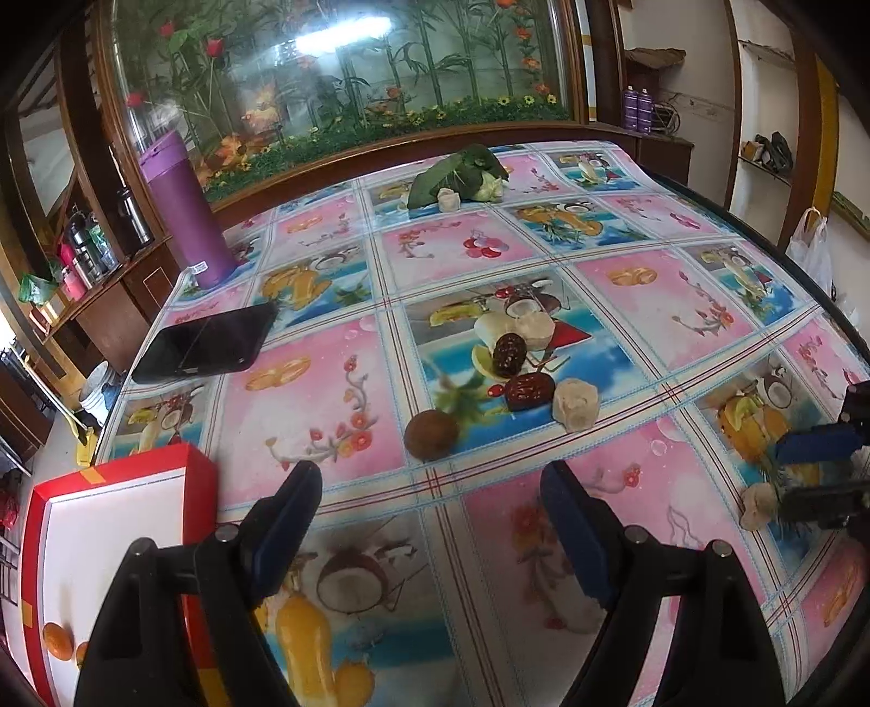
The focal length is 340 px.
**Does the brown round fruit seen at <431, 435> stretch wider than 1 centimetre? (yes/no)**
yes

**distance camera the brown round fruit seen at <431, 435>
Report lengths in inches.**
Around 5.9 inches.

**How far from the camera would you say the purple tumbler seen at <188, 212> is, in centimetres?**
About 29.4 centimetres from the camera.

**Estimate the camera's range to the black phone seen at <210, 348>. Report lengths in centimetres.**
Looks like 24.5 centimetres.

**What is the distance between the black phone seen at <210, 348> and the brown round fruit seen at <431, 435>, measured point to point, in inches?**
Just about 8.7 inches.

